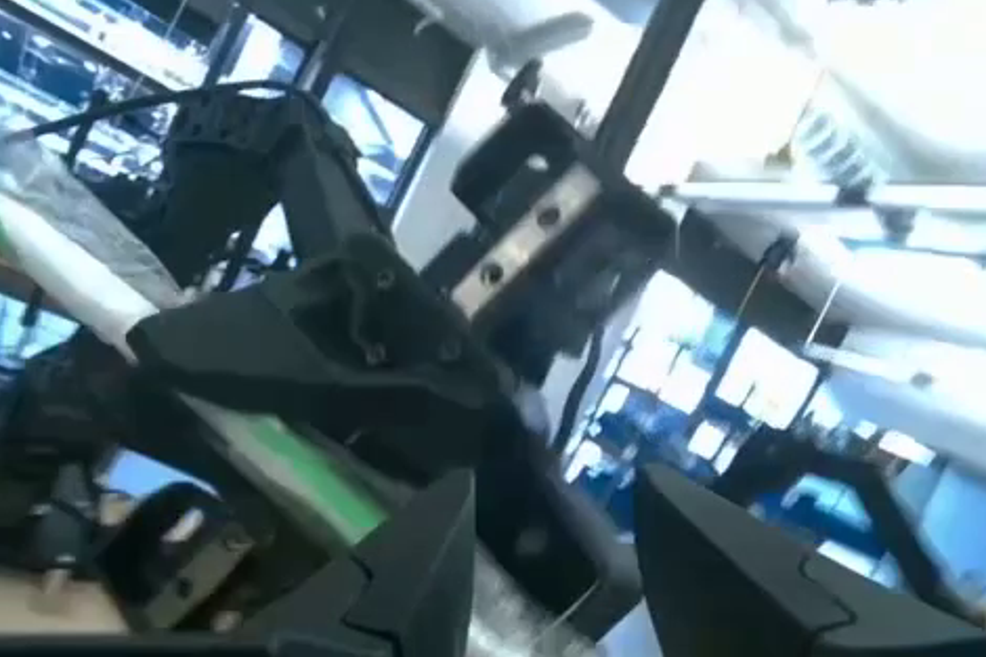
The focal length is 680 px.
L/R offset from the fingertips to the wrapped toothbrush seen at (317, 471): Left: 0.048m
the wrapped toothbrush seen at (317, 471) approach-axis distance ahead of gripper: 0.029m
